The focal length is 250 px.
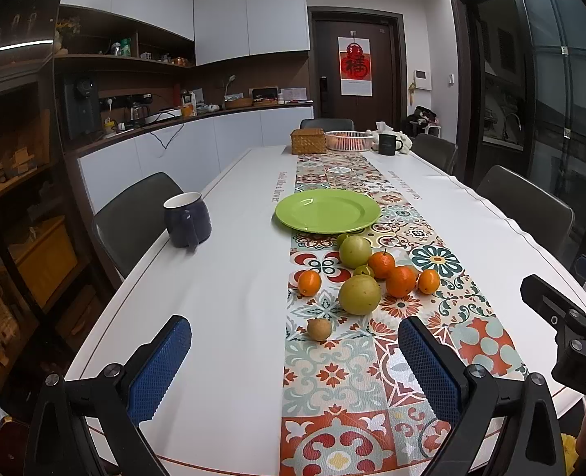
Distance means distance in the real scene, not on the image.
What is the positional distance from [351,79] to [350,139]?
5.298ft

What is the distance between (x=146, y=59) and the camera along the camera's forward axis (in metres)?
1.174

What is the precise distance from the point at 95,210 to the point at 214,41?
1792 millimetres

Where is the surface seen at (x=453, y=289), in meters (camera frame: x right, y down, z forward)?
(0.232, 0.072, 0.304)

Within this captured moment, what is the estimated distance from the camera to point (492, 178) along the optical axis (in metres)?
0.578

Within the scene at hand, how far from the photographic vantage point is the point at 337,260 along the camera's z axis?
0.389 meters

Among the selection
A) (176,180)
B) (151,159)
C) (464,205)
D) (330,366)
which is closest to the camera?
(330,366)

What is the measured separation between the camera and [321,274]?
362 millimetres

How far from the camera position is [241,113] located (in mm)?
1962

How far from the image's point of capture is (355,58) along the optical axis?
2.028 m

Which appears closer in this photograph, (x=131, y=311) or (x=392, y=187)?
(x=131, y=311)

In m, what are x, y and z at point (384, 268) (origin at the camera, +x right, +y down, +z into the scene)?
(0.124, 0.041, 0.324)

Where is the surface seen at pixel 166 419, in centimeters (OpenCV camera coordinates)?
(-12.4, 17.5, 17.4)

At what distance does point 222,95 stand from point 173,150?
115.0 cm

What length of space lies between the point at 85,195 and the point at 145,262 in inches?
25.42

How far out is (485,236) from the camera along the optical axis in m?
0.421

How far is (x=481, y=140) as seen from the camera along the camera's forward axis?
158.5 cm

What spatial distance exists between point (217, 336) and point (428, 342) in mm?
249

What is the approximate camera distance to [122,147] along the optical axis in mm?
900

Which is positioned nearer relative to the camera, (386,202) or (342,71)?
(386,202)

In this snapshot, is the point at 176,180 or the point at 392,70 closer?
the point at 176,180

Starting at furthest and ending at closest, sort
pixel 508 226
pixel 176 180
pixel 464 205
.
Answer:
pixel 176 180 → pixel 464 205 → pixel 508 226
